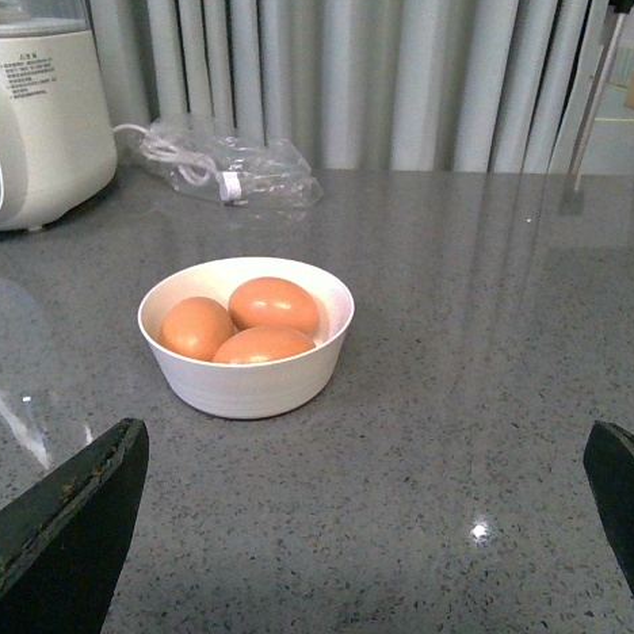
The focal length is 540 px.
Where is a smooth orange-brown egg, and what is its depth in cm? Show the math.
Pixel: (263, 301)
Edge pixels: (230, 300), (317, 308)
Size in the image = √((317 - 230)² + (308 - 300)²) = 87 px
Actual size ≈ 5.4 cm
Distance from the camera = focal length · actual size / size in the image = 540 · 5.4 / 87 = 33.5 cm
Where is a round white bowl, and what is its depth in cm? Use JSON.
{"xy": [254, 390], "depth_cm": 26.4}
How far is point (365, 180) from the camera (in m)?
0.663
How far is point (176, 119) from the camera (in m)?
0.666
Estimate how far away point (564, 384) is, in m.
0.318
